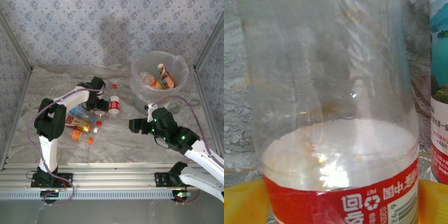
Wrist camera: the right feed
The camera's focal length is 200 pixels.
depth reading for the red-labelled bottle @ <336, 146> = 0.07m
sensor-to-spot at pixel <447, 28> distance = 0.08m
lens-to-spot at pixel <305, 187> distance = 0.06m
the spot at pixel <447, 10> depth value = 0.08m
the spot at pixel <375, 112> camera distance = 0.11m
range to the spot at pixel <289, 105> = 0.11m
